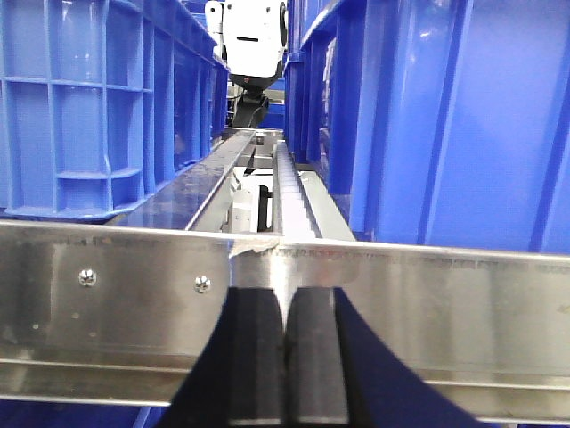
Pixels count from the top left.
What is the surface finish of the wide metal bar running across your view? Shiny and smooth, with small specks
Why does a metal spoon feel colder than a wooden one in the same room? Metal conducts heat away from your hand faster than wood does.
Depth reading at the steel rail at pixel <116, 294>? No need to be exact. 23 cm
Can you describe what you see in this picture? A dark gripper points toward a shiny metal frame with two screw heads, with tall blue plastic containers on either side and a white machine-like object with dark parts in the background.
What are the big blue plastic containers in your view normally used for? They are normally used for holding, storing or carrying things.
